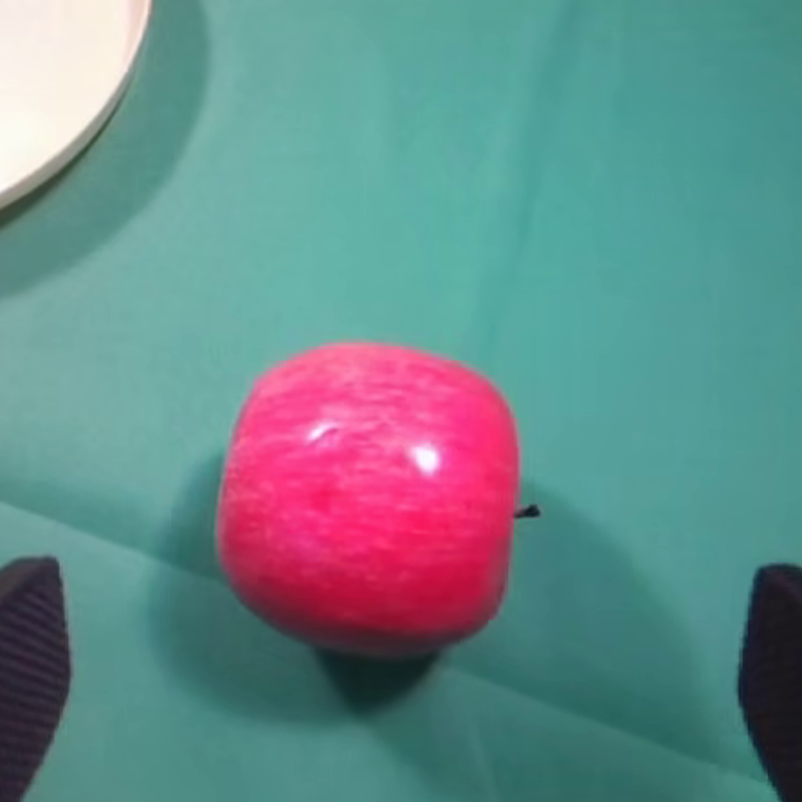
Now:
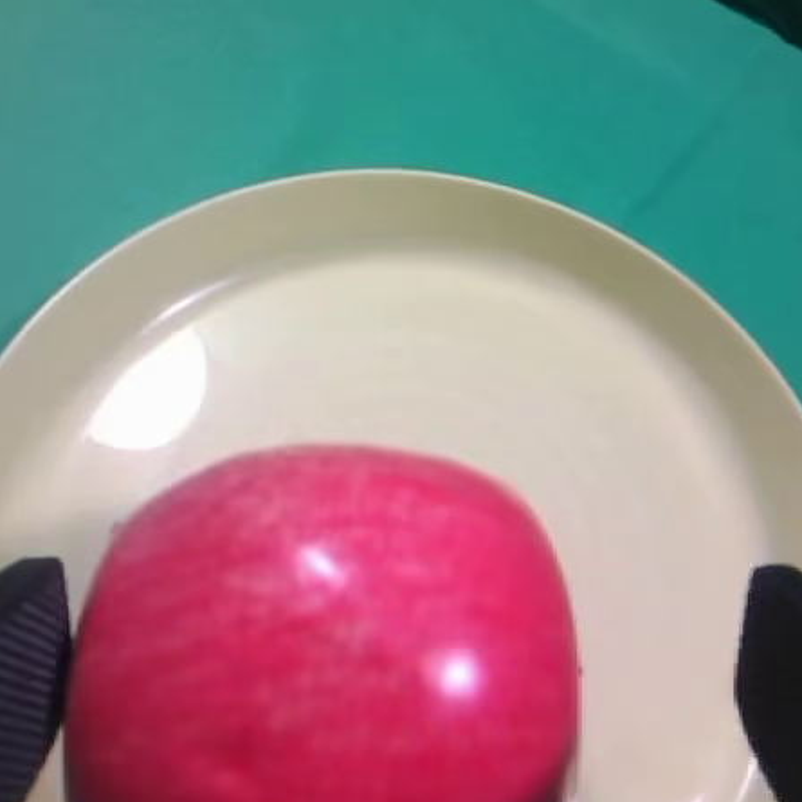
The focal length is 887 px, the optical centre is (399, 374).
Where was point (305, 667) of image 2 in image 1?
moved
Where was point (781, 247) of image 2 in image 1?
out of view
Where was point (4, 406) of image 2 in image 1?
out of view
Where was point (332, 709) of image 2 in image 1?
moved
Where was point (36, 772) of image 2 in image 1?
on the gripper
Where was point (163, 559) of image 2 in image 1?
moved
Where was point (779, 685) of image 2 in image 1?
on the gripper
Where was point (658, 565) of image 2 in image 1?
out of view
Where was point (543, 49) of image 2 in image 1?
out of view
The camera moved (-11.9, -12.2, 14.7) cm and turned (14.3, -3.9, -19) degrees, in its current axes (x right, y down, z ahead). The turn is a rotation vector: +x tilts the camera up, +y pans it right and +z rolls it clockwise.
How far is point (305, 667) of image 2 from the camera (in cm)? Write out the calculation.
Match in image 1: it moved, so can't triangulate
Estimated depth ≈ 9.1 cm
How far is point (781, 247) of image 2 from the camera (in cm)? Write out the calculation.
Match in image 1: out of view, so can't triangulate
Estimated depth ≈ 25.1 cm
